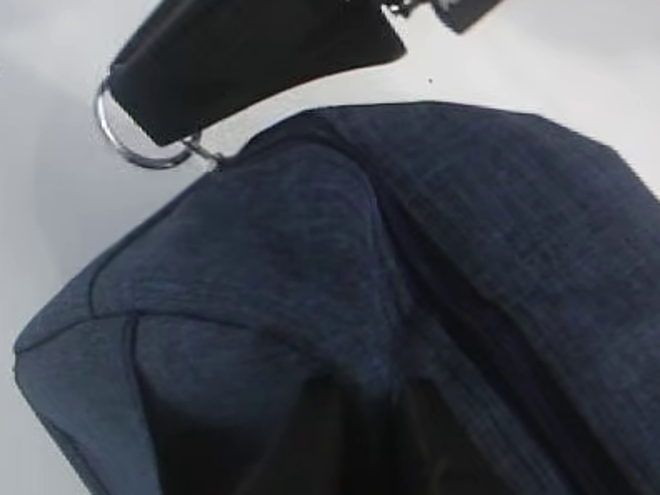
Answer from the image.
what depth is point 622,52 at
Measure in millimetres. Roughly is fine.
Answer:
Roughly 444 mm.
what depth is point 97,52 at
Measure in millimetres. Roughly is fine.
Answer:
Roughly 373 mm.
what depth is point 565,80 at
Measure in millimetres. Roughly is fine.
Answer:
Roughly 429 mm.
